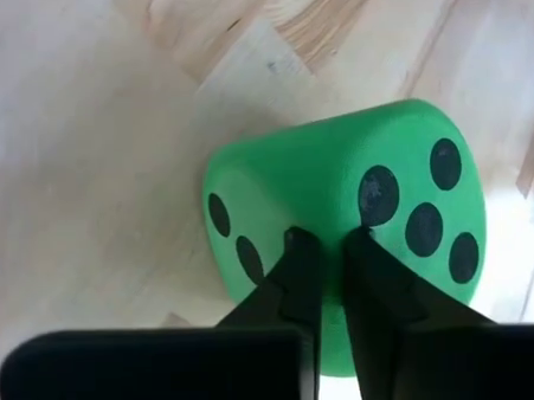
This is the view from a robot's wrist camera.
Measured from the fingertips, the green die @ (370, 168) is 1.0 inches away.
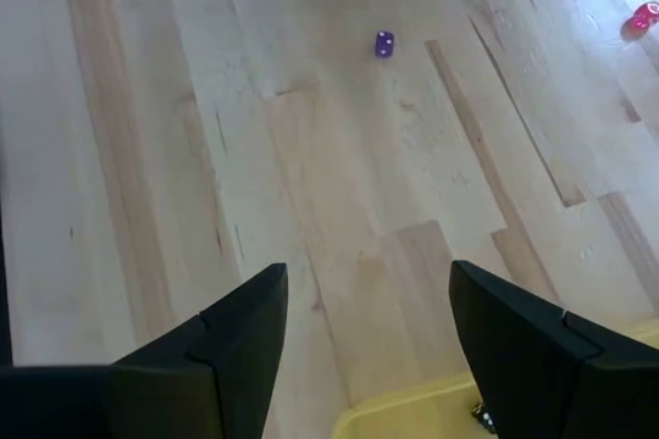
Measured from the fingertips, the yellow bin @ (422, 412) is 6.3 inches away.
